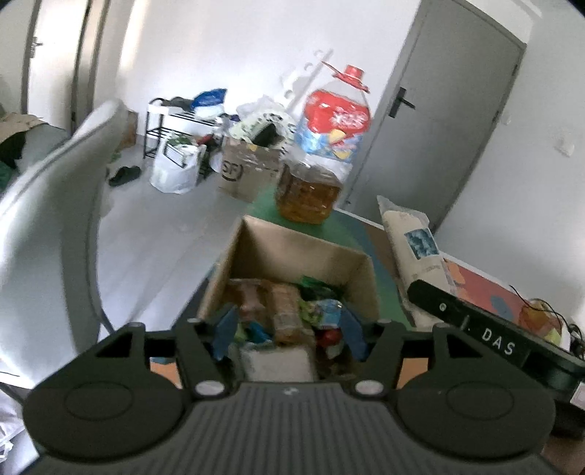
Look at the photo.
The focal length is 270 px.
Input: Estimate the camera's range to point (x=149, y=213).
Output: Approximately 148.8cm.
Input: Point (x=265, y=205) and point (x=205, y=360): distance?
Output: Approximately 45.6cm.
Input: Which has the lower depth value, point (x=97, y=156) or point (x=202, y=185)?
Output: Point (x=97, y=156).
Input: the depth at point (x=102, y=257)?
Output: Approximately 113.3cm.
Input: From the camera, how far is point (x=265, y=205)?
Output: Approximately 51.5cm.
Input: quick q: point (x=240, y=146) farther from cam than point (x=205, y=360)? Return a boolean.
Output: True
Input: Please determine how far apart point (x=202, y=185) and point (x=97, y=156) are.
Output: Approximately 169.3cm.
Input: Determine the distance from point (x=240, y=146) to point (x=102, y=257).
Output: Approximately 104.4cm.
